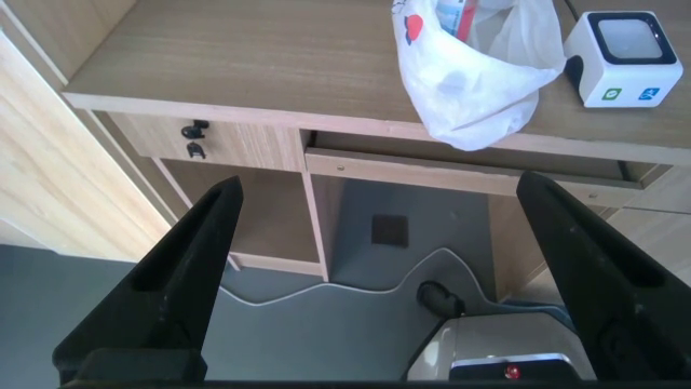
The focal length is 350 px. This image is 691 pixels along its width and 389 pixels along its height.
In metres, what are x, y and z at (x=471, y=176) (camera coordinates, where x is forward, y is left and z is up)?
(0.529, -0.190, 0.036)

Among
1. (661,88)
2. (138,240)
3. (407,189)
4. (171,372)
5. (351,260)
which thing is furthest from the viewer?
(407,189)

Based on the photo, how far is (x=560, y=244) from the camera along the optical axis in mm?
101

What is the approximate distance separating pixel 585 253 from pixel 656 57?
464 millimetres

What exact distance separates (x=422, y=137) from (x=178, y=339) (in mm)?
386

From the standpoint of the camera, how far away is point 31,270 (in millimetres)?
967

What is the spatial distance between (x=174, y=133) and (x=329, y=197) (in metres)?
0.382

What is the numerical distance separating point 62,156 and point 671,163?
32.74 inches

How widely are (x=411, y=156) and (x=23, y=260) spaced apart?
44.20 inches

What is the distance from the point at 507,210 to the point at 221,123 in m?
0.783

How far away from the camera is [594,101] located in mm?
418

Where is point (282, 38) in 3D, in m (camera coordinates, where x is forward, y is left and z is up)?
(0.505, 0.089, 0.233)

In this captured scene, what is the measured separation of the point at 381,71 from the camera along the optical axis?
1.523ft

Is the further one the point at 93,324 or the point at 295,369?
the point at 295,369

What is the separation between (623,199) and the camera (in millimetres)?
525

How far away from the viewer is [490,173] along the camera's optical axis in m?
0.522

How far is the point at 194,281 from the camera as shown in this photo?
0.296 feet

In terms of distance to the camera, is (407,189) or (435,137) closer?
(435,137)

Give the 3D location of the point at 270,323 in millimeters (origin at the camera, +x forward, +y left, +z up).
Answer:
(917, 191, -317)

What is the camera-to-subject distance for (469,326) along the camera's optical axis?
0.784 metres

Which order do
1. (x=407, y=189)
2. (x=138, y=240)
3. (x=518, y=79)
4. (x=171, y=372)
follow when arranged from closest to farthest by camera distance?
(x=171, y=372), (x=518, y=79), (x=138, y=240), (x=407, y=189)

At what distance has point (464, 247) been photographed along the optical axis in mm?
1041

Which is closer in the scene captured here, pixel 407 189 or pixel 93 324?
pixel 93 324
